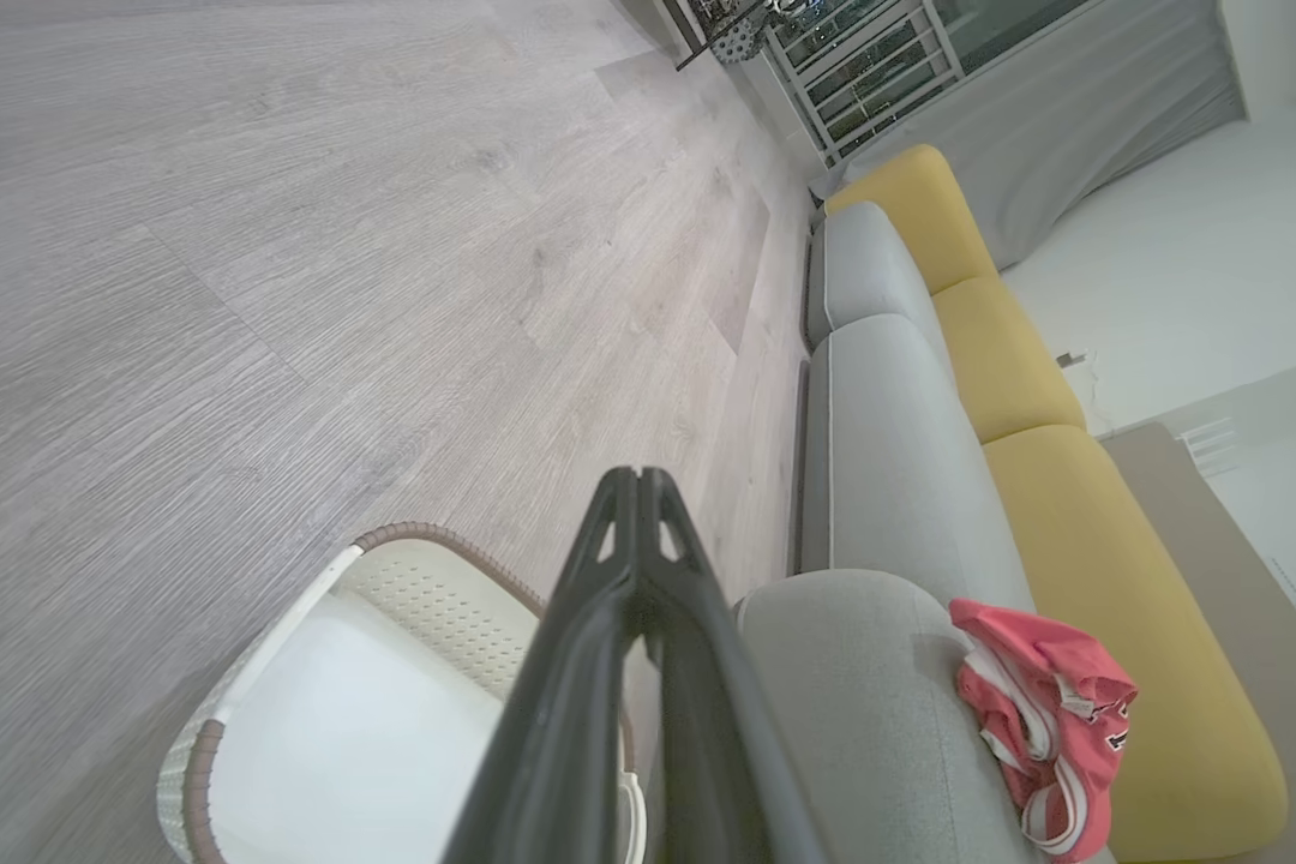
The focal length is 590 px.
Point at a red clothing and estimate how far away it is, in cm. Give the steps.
Position in the image: (1049, 691)
Edge pixels: (989, 743), (1129, 680)
Apparent size = sqrt((1129 - 989)^2 + (743 - 680)^2) = 154 px
Real size: about 14.3 cm
Depth = focal length * real size / apparent size = 590 * 14.3 / 154 = 54.8 cm
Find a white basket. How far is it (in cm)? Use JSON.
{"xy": [361, 694], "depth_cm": 42.8}
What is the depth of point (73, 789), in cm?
32.6
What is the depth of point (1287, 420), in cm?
198.4
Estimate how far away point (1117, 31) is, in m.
2.983
